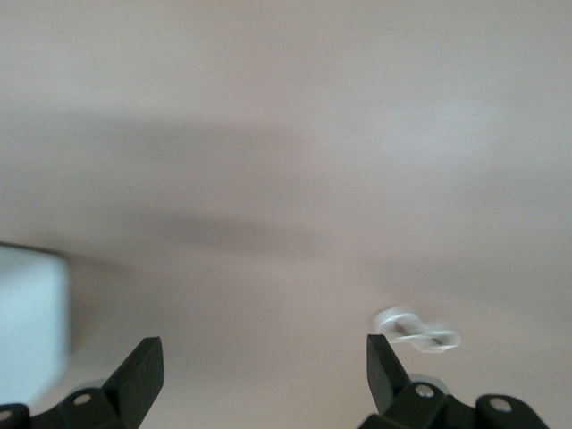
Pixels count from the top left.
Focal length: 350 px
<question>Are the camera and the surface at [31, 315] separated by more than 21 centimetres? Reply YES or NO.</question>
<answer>YES</answer>
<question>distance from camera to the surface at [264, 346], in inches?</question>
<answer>14.2 inches</answer>
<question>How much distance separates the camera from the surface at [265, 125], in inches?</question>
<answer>12.1 inches</answer>
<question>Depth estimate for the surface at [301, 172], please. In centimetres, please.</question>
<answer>31.7 centimetres</answer>
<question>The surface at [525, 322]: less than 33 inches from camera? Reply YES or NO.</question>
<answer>YES</answer>
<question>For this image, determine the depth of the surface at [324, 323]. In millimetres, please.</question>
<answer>352 millimetres</answer>
